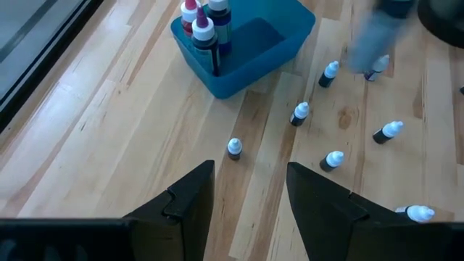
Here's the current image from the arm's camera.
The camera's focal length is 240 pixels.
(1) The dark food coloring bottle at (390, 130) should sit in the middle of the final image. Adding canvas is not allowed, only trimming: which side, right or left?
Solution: Left.
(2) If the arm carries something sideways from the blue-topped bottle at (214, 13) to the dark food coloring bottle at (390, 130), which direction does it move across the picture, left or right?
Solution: Right.
